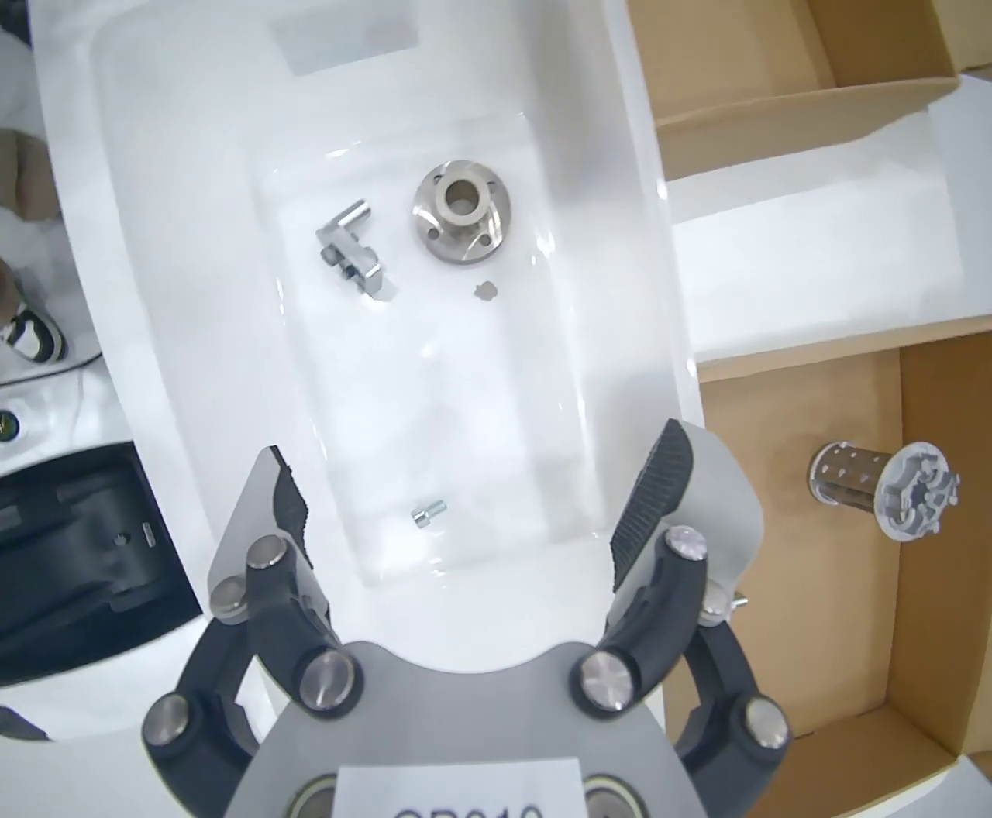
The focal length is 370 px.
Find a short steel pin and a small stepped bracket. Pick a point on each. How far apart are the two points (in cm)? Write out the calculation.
Short steel pin: pixel (429, 512), depth ~ 25.0 cm
Small stepped bracket: pixel (350, 248), depth ~ 21.6 cm
Difference across the image ~ 16.9 cm
Depth difference = 25.0 - 21.6 = 3.4 cm
Total distance = sqrt(difference across the image**2 + depth difference**2) = sqrt(16.9**2 + 3.4**2) = 17.2 cm
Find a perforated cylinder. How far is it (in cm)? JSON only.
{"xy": [883, 489], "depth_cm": 18.8}
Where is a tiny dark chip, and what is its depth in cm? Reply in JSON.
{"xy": [486, 290], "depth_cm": 23.3}
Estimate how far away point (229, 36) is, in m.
0.208
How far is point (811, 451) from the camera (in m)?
0.248
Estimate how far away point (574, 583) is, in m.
0.258
